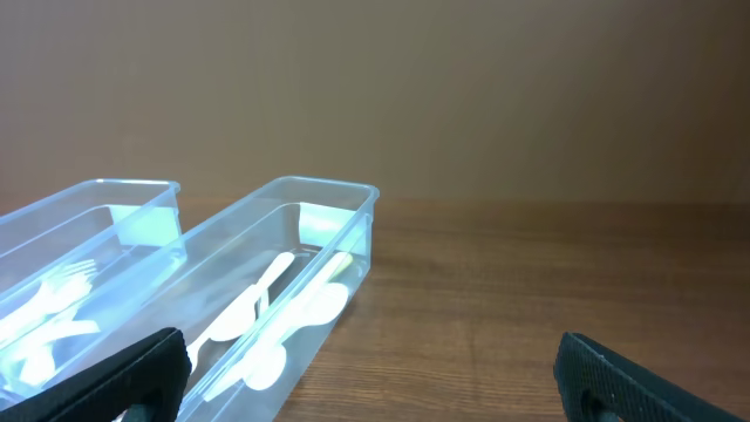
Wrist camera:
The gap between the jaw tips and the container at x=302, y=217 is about 382 mm.
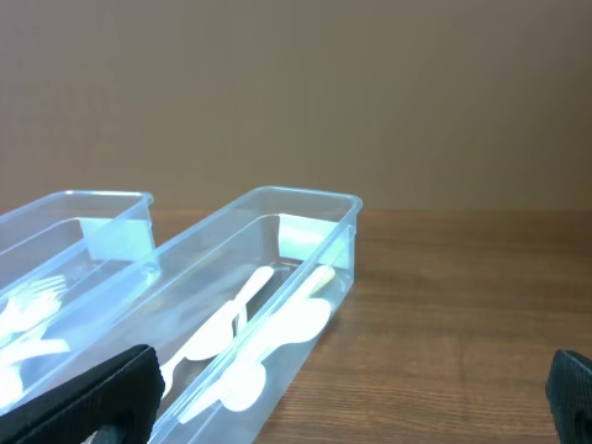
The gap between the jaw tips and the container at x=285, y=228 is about 379 mm.
